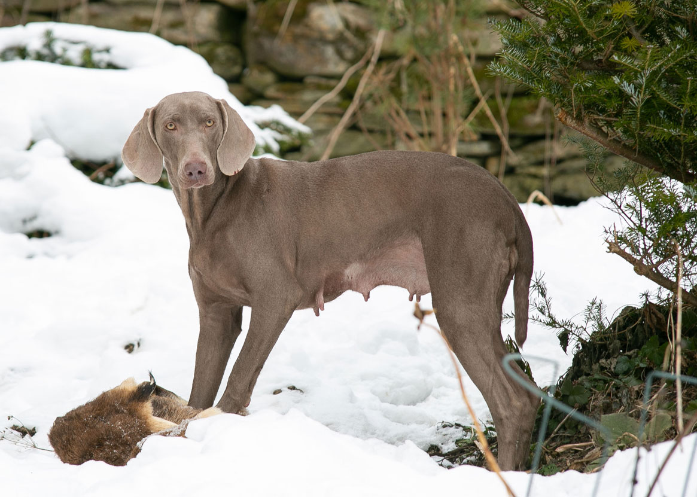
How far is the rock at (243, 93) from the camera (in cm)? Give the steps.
Edge pixels: (228, 83), (251, 102)
Physical size ≈ 34.2 cm
Size in the image = √((251 - 228)² + (102 - 83)²) = 30 px
Focal length ≈ 1410 px
Distance = focal length × physical size / size in the image = 1410 × 34.2 / 30 = 1607.4 cm
